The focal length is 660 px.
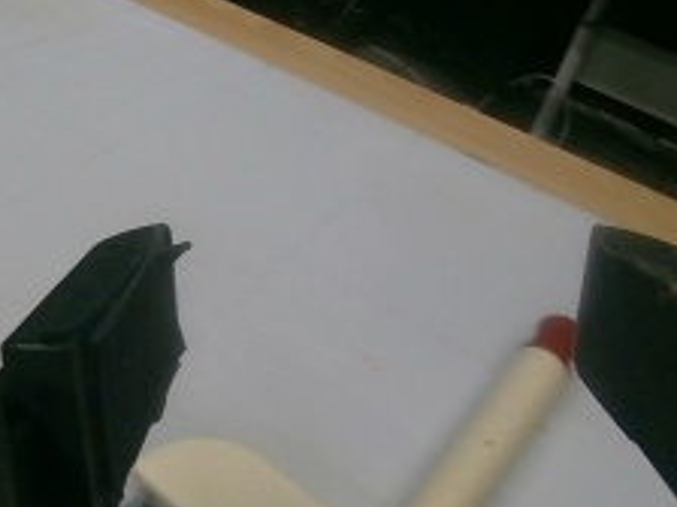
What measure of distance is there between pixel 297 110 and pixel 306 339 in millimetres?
187

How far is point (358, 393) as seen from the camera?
0.868 feet

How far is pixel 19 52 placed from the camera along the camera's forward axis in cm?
40.9

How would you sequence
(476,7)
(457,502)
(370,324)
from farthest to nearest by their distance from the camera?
(476,7), (370,324), (457,502)

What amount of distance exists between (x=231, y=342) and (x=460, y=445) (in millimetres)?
100

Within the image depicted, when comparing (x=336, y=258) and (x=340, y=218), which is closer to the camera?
(x=336, y=258)

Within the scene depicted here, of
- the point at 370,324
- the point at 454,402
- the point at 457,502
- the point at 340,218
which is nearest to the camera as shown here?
the point at 457,502

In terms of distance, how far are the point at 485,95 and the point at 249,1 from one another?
68.6 centimetres

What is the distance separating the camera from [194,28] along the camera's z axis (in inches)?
20.13

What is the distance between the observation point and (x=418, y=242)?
0.343 m

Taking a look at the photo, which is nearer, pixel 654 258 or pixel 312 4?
pixel 654 258

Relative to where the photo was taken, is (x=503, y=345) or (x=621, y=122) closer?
(x=503, y=345)

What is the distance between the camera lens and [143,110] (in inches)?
15.15

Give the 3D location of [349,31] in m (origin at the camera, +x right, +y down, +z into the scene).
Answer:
(0.031, -0.665, 1.960)

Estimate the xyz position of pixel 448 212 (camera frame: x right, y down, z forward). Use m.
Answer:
(0.061, -0.023, 0.367)

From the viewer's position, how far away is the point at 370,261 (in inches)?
12.80

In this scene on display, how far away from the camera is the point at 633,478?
260 mm

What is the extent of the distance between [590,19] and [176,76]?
1351mm

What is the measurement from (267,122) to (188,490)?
0.253m

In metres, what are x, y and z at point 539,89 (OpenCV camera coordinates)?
(0.525, -0.432, 1.726)

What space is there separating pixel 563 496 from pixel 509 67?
166.7cm

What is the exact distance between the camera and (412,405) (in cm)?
26.6

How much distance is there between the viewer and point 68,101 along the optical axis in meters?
0.379
